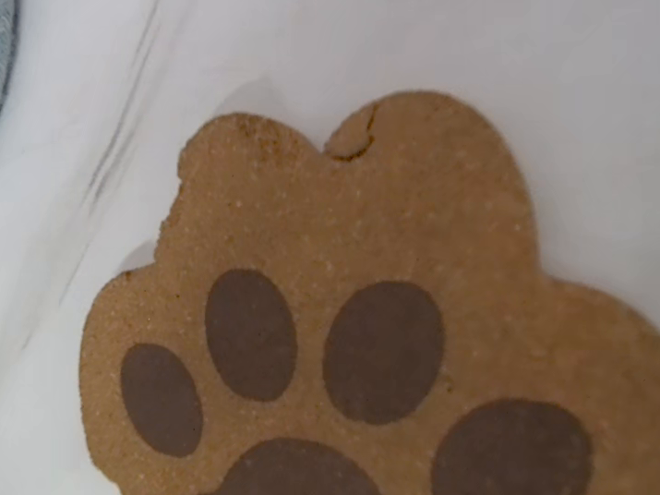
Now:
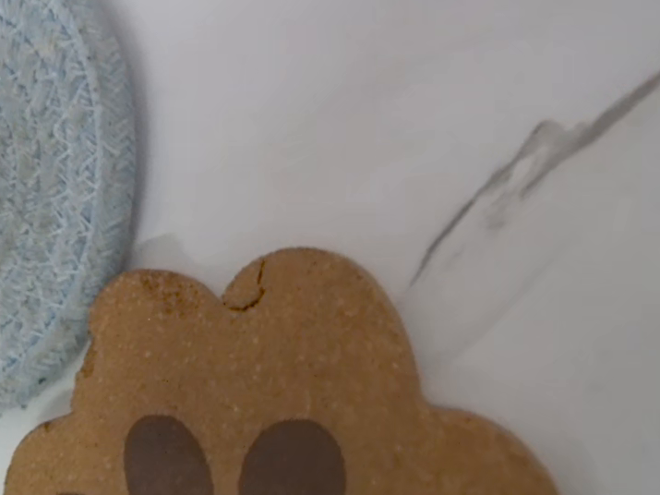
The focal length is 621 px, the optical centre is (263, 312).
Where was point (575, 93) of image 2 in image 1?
out of view
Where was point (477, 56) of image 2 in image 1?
out of view
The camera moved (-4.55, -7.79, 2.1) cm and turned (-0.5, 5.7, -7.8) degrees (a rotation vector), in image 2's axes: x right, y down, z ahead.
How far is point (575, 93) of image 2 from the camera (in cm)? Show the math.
Match in image 1: out of view, so can't triangulate
Estimated depth ≈ 9.8 cm
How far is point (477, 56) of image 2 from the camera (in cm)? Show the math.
Match in image 1: out of view, so can't triangulate
Estimated depth ≈ 10.5 cm
